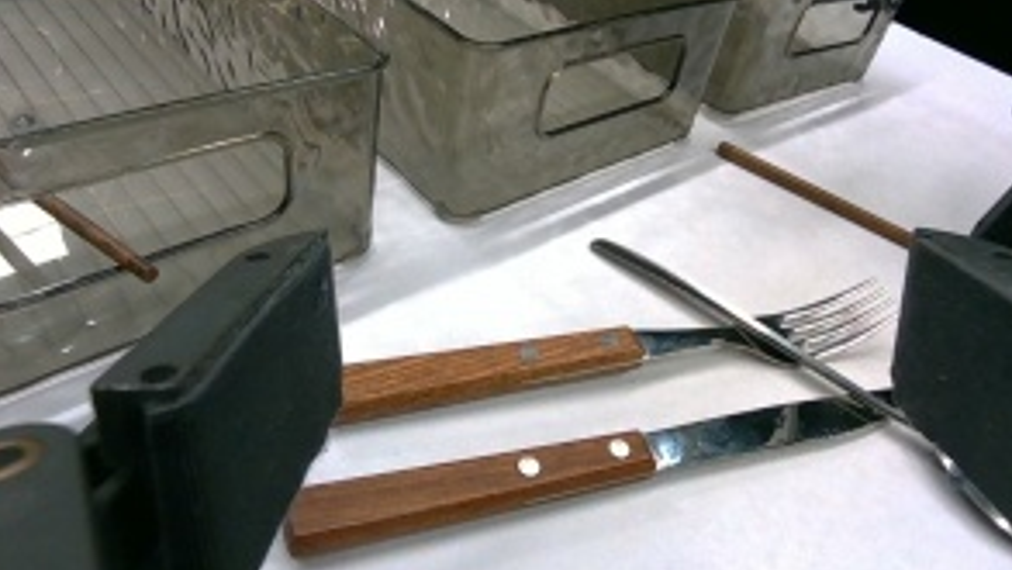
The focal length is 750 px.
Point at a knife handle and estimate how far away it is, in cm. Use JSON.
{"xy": [367, 509], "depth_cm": 18.5}
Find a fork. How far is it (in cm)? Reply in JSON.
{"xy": [430, 381], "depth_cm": 21.7}
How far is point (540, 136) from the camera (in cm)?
29.1
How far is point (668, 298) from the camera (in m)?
0.280
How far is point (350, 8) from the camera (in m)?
0.289
